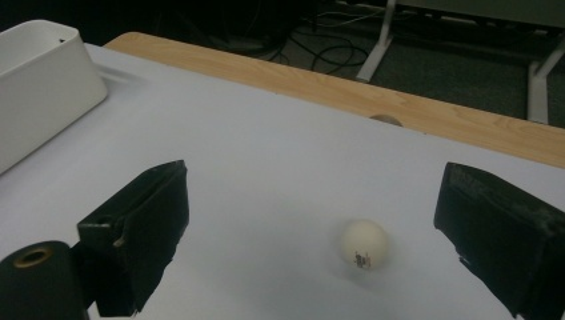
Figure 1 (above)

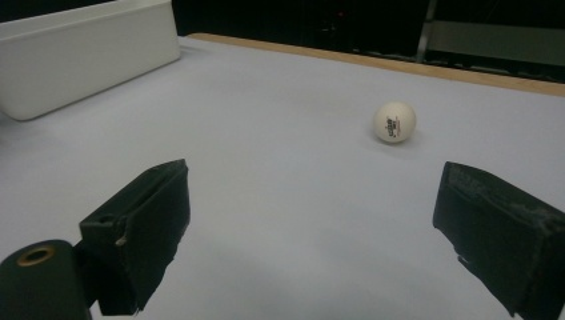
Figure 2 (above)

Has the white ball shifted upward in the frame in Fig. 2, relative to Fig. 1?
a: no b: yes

b

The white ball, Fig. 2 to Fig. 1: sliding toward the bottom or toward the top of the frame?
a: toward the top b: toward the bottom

b

